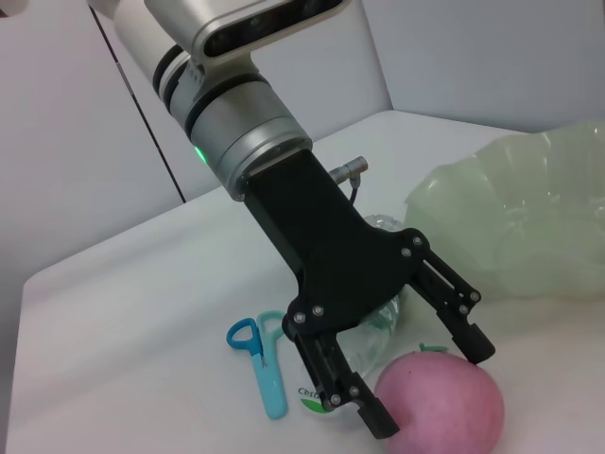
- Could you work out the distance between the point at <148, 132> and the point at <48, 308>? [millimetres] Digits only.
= 276
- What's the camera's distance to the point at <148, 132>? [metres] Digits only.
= 0.801
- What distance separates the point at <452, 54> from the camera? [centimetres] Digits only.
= 71.9
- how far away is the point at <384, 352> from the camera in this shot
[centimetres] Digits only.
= 39.7
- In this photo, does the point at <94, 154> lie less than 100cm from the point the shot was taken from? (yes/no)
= Yes.
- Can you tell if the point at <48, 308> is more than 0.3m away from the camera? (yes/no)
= Yes.
